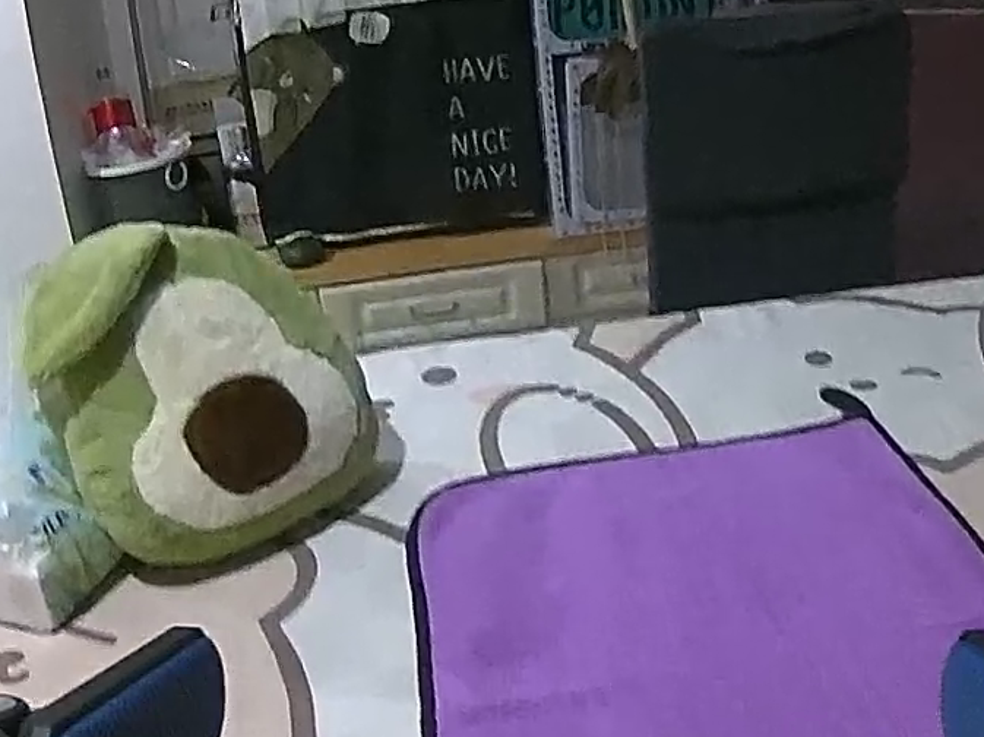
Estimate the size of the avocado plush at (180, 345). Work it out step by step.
Physical size ≈ 18.7 cm
Edge pixels: (126, 225), (269, 540)
Apparent size = √((269 - 126)² + (540 - 225)²) = 346 px
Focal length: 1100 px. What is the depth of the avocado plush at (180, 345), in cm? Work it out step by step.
Distance = focal length × physical size / apparent size = 1100 × 18.7 / 346 = 59.5 cm
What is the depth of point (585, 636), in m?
0.505
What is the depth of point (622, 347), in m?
0.771
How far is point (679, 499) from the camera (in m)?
0.599
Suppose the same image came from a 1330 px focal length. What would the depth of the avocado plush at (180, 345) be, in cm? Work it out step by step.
Distance = focal length × physical size / apparent size = 1330 × 18.7 / 346 = 71.9 cm
